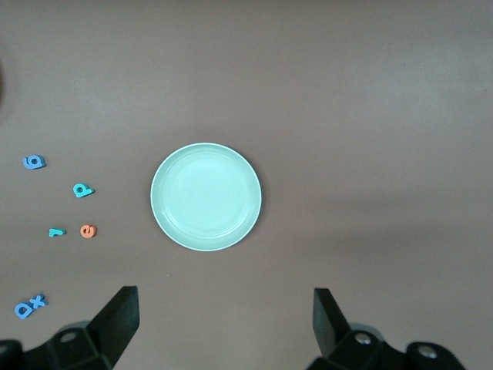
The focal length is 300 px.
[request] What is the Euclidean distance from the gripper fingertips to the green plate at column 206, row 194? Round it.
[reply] approximately 40 cm
